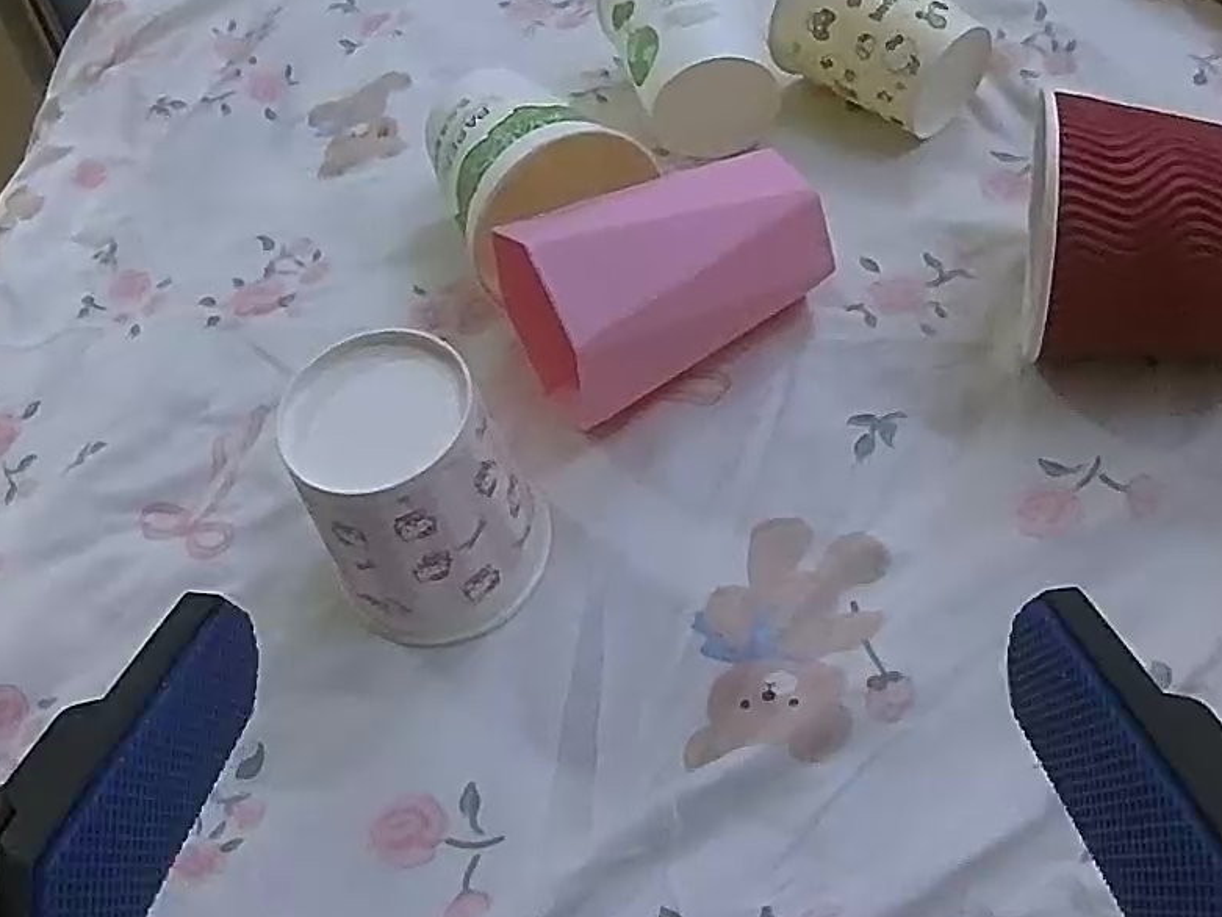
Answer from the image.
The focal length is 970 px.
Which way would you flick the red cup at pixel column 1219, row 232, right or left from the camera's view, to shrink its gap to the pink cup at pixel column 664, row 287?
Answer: left
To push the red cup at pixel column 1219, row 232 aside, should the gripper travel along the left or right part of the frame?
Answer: right
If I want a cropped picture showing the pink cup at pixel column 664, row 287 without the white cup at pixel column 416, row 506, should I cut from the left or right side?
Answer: left
